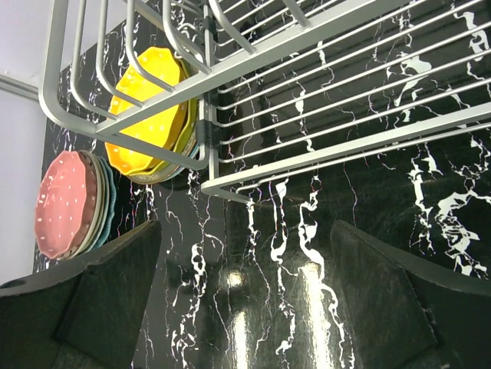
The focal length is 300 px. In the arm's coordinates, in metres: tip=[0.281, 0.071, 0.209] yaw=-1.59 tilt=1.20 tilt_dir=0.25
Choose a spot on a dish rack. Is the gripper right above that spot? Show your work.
Dish rack: at (308, 34)
Where the gripper would land: (357, 244)
Error right in the image ≈ 0.045 m (as if seen from straight overhead; perspective puts the point's pixel left of the landing spot)
Error up in the image ≈ 0.083 m
Image right, in the arm's axes = (cos(yaw), sin(yaw)) = (cos(-1.59), sin(-1.59)) = (-0.019, -1.000)
Image up, in the arm's axes = (-sin(yaw), cos(yaw)) = (1.000, -0.019)
Move = error right × image right + error up × image up = 0.045 × (-0.019, -1.000) + 0.083 × (1.000, -0.019) = (0.082, -0.047) m
Goal = tip + move = (0.281, 0.071) + (0.082, -0.047) = (0.363, 0.024) m
Length of the move = √(0.082² + (-0.047)²) = 0.095 m
Lined up (within 0.02 m)? 0.095 ≥ 0.02, so no
